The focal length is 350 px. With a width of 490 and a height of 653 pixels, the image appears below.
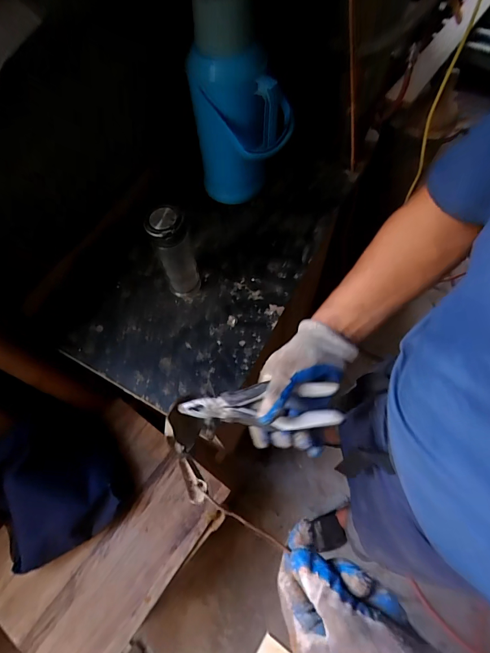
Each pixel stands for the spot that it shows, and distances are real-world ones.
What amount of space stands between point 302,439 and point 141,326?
42.5 centimetres

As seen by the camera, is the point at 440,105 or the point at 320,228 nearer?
the point at 320,228

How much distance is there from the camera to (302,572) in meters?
0.293

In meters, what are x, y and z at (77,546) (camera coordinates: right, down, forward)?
(-0.370, 0.484, 0.774)

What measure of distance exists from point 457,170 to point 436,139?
770 millimetres

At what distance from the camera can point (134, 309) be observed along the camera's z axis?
718 millimetres

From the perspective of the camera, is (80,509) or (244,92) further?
(80,509)

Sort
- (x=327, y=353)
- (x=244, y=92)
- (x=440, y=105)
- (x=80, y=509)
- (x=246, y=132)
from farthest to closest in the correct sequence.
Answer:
1. (x=440, y=105)
2. (x=80, y=509)
3. (x=246, y=132)
4. (x=244, y=92)
5. (x=327, y=353)

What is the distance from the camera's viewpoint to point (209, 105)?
60.3 cm

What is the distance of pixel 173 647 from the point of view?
1047 mm

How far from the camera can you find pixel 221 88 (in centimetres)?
57.1

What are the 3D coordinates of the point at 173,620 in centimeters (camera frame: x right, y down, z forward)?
(-21.5, 87.7, 106.1)

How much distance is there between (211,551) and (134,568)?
0.460 m

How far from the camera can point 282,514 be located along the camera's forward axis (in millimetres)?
1198

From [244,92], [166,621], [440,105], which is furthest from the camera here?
[166,621]

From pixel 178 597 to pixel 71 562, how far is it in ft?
1.486

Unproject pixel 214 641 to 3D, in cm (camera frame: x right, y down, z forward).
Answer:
(-9.0, 91.6, 103.9)

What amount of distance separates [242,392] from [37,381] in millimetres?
476

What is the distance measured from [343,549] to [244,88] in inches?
50.70

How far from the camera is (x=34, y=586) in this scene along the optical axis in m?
0.766

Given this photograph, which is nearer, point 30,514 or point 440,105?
point 30,514

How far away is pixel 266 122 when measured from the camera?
0.649 meters

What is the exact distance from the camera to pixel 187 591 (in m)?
1.081
